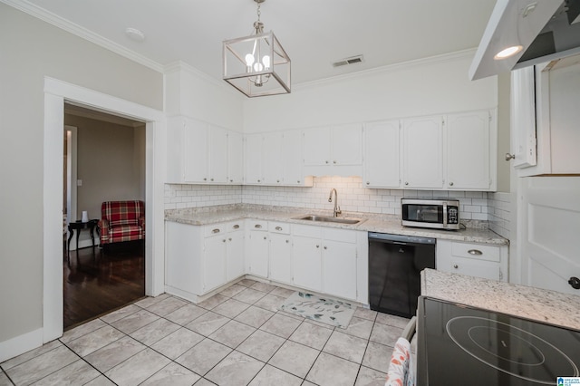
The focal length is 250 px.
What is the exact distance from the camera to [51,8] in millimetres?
2131

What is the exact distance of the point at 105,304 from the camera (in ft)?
9.40

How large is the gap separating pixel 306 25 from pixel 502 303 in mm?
2515

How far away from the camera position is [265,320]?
2.59 meters

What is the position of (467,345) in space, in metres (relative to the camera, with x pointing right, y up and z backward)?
(0.54, -0.46, -0.75)

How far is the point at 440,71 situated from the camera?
2.82 meters

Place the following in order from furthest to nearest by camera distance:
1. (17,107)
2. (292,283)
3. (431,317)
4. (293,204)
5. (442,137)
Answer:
(293,204), (292,283), (442,137), (17,107), (431,317)

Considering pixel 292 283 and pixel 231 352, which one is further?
pixel 292 283

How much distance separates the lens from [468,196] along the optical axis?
9.34 feet

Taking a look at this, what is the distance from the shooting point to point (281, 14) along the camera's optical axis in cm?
217

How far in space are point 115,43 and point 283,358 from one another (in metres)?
3.50

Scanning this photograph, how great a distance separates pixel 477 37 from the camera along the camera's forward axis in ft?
8.04

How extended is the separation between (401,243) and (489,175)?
3.75ft

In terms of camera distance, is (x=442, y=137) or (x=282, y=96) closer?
(x=442, y=137)

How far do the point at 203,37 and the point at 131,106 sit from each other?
114 centimetres

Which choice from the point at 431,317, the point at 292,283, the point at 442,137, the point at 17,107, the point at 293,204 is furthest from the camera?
the point at 293,204

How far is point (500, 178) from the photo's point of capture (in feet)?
7.98

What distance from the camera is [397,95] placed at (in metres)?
3.04

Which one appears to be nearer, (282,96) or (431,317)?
(431,317)

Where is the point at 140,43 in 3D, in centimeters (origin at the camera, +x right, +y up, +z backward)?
(-160, 159, -265)

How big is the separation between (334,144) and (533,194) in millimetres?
2100

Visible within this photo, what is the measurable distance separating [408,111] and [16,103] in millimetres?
3792

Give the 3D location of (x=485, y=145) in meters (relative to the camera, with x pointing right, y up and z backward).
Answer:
(2.02, 0.49, -2.57)
